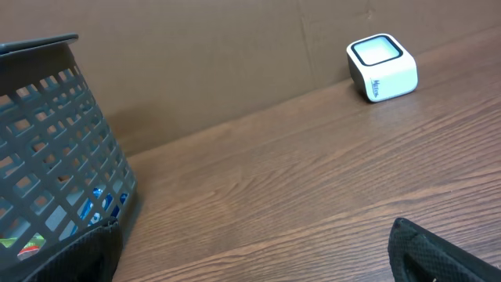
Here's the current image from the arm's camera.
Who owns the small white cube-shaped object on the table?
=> I can't tell from the photo who owns it.
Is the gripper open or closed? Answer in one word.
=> Open
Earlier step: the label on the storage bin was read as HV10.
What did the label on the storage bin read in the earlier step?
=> It read HV10.
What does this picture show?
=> A grey lattice-sided basket with some colourful things inside stands on a wood-grain surface, with a small white cube-shaped object farther back and dark gripper tips at the lower edges.
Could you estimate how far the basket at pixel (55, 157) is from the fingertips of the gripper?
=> 281 millimeters
